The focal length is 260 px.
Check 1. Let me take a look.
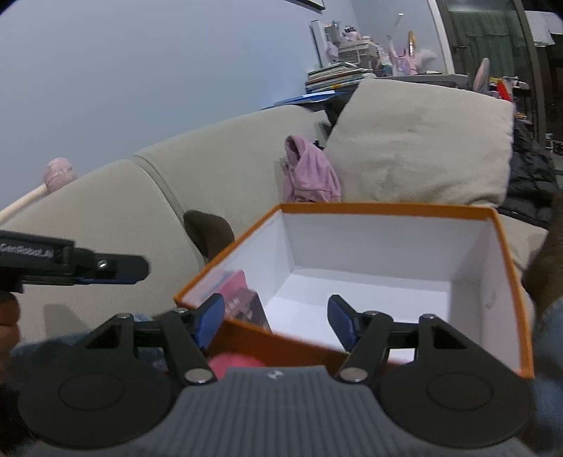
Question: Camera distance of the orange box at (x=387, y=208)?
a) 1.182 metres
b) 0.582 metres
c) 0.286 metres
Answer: c

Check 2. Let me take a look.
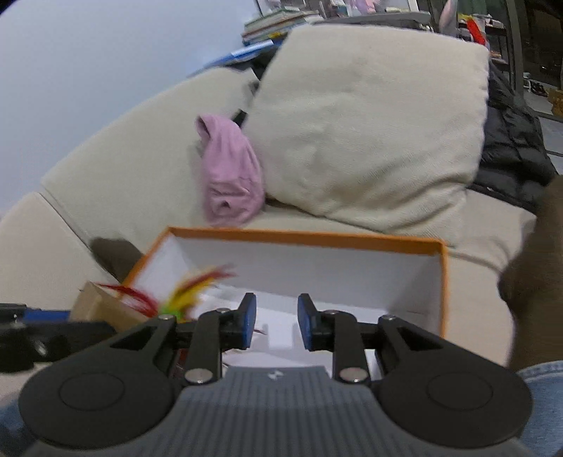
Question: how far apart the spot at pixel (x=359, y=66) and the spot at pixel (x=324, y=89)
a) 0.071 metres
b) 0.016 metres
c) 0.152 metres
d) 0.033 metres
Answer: a

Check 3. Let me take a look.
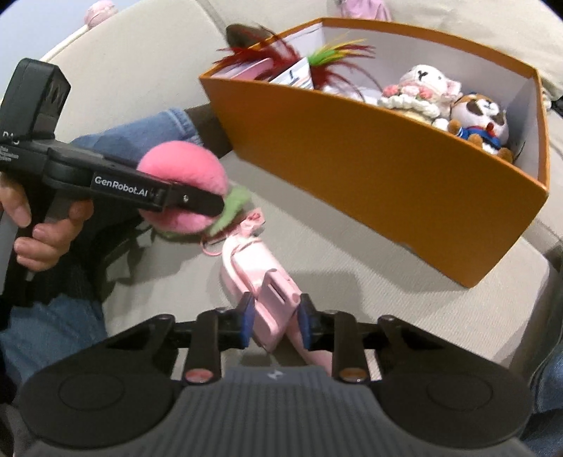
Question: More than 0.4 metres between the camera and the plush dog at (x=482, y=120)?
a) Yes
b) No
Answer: b

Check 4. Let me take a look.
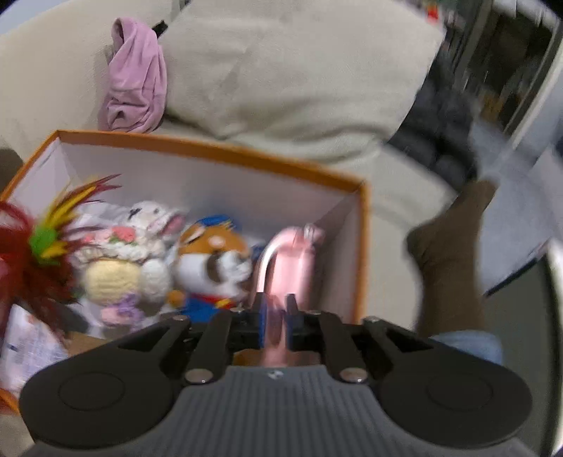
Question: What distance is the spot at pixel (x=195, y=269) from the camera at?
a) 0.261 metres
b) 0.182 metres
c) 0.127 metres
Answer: b

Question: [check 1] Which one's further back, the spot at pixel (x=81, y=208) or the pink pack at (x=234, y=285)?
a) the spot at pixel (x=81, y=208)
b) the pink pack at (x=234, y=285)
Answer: a

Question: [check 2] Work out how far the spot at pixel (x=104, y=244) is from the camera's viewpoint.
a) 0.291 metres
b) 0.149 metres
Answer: a

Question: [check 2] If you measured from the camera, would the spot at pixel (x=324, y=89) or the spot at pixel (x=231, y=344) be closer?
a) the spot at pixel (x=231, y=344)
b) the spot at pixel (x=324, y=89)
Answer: a

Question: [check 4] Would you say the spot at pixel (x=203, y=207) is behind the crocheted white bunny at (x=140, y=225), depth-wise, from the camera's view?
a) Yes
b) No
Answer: a

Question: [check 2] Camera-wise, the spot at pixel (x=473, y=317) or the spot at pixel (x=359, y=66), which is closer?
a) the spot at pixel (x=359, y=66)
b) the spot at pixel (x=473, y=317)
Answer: b

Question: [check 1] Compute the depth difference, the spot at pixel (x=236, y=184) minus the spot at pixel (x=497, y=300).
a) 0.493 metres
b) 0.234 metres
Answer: b

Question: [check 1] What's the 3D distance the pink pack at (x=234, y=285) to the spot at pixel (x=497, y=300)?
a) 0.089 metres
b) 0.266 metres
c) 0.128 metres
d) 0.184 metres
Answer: b

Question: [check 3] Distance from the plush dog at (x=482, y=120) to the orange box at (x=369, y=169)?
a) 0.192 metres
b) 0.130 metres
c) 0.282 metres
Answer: b

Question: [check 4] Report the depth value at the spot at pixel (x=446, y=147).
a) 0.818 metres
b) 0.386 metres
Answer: b

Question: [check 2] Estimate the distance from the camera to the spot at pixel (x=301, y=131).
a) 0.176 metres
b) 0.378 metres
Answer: b

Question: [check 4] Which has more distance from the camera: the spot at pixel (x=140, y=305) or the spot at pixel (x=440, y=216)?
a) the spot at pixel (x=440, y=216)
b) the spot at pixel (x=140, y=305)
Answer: a

